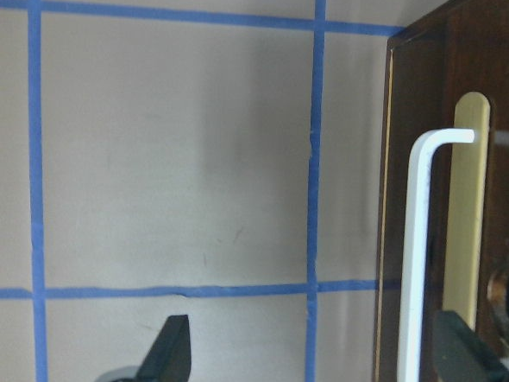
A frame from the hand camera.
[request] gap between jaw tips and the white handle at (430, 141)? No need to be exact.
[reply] About 13 centimeters
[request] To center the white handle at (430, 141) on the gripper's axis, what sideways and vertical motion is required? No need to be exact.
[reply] Right by 7 centimeters, up by 7 centimeters
